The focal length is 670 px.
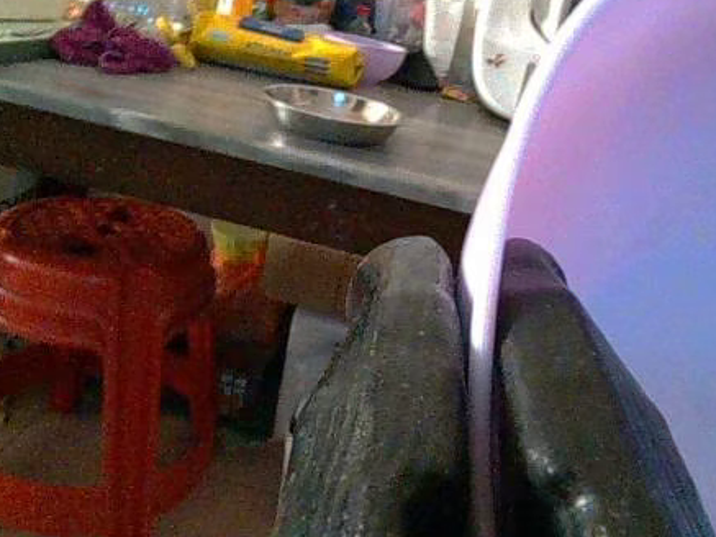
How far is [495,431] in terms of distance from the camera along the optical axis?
68mm

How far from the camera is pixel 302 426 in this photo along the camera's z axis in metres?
0.07

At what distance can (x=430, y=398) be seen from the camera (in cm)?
6.2

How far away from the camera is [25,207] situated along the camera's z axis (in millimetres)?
944

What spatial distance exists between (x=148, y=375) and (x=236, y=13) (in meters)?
0.55

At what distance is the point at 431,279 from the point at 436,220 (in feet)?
1.70

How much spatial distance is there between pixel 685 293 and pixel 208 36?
85.3cm

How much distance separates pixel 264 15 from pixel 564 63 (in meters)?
1.07

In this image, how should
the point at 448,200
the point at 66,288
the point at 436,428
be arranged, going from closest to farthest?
the point at 436,428 → the point at 448,200 → the point at 66,288

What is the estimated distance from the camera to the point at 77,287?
839mm

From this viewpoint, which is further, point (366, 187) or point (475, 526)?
point (366, 187)

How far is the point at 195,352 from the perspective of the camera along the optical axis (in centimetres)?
108.1

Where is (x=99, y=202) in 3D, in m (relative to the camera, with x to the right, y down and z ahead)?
(-0.387, -0.100, 1.004)

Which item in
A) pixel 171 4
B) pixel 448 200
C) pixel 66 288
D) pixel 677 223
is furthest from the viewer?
pixel 171 4

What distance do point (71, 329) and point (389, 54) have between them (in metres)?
0.59

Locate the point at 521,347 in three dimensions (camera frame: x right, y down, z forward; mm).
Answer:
(17, 8, 68)

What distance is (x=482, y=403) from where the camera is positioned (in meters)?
0.07

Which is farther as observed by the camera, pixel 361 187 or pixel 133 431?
pixel 133 431

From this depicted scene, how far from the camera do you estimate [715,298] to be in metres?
0.13

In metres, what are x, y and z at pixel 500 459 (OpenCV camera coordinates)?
(0.014, 0.019, 0.066)

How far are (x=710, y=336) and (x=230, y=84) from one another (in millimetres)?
766

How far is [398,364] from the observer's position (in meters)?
0.07

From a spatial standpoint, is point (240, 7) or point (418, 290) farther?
point (240, 7)
